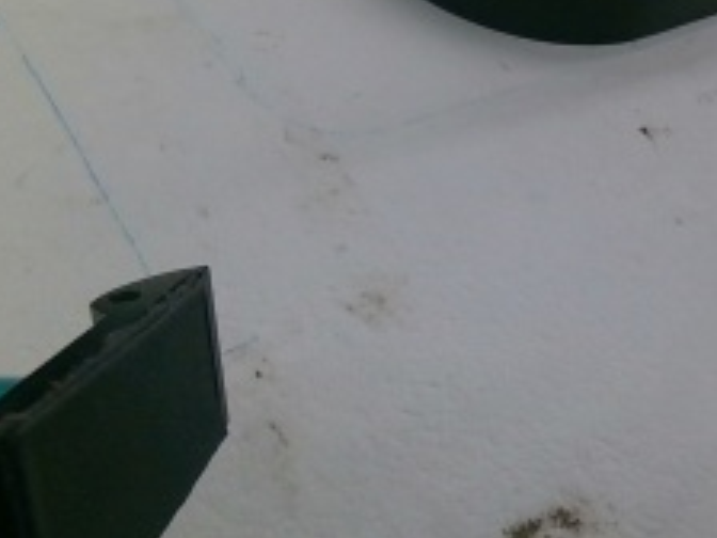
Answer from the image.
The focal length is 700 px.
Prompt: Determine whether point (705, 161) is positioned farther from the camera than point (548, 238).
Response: yes

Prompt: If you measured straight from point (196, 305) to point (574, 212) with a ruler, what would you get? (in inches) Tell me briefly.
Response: Just about 5.7in.

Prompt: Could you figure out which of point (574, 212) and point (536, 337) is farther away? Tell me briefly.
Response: Point (574, 212), it's more distant.

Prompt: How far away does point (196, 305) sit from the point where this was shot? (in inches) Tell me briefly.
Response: It's about 3.6in away.

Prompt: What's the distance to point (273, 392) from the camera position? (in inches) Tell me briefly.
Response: Roughly 6.3in from the viewpoint.

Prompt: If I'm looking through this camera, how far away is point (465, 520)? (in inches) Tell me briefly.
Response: Estimated at 5.7in.

